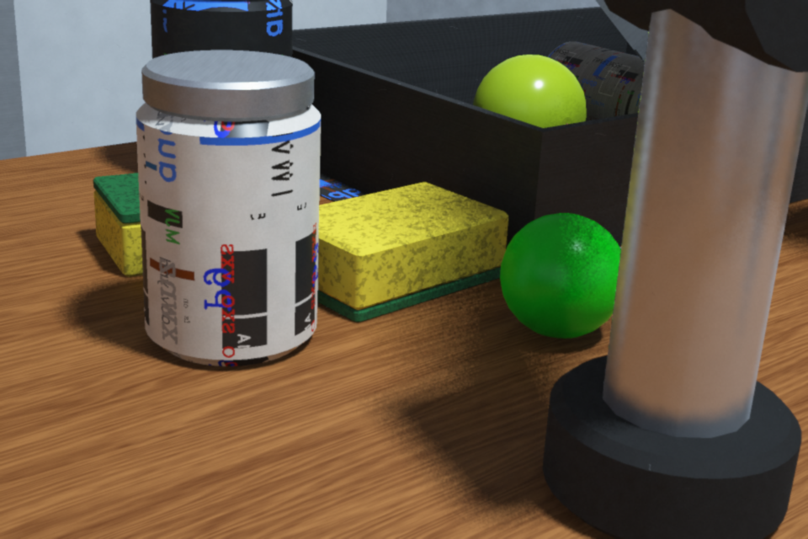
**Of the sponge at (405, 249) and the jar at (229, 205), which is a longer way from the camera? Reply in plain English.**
Comparing the sponge at (405, 249) with the jar at (229, 205), the object at greater depth is the sponge.

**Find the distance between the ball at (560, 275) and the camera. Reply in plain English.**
Measured from the camera, the ball at (560, 275) is 47.3 centimetres away.

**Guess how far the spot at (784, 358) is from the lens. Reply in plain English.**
In this image, the depth of the spot at (784, 358) is roughly 49.7 centimetres.

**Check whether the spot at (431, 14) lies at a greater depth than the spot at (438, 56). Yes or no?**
Yes.

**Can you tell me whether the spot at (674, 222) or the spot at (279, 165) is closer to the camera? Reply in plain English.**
Between the spot at (674, 222) and the spot at (279, 165), the lens is nearest to the spot at (674, 222).

